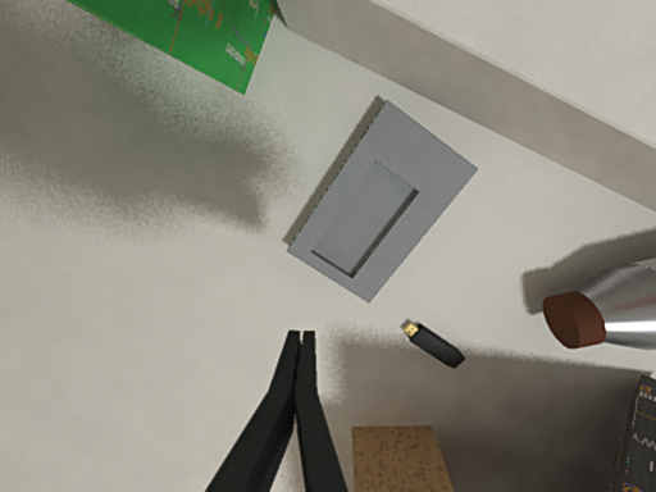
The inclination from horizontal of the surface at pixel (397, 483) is 90°.
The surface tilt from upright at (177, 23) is 0°.
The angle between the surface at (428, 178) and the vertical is 90°.
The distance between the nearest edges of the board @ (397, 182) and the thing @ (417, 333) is 34 mm.
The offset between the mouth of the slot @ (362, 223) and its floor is 5 mm.
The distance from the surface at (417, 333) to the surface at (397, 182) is 99 mm.
